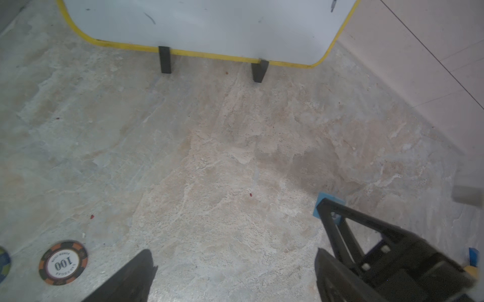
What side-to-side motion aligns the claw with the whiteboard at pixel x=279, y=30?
61 mm right.
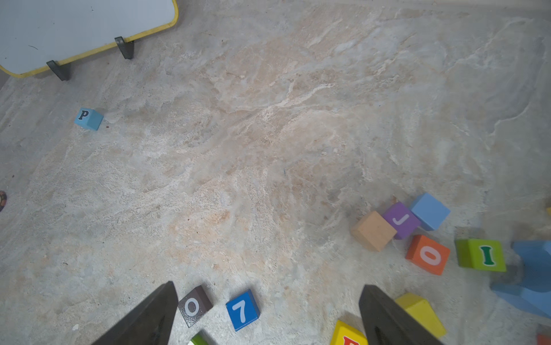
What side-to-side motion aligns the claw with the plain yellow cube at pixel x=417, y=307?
148 mm right.
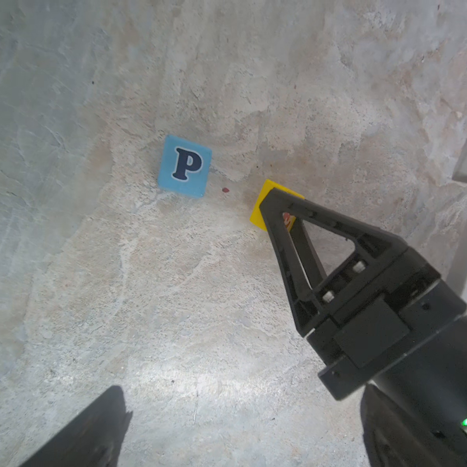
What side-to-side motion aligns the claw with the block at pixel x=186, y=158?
35 mm left.
